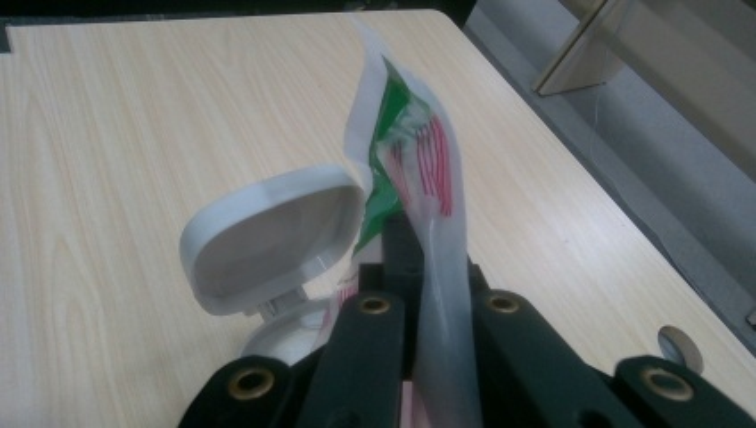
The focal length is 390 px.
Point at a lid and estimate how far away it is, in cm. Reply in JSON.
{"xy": [266, 238], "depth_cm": 14.5}
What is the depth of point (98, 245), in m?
0.28
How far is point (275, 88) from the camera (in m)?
0.41
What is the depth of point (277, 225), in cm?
14.1
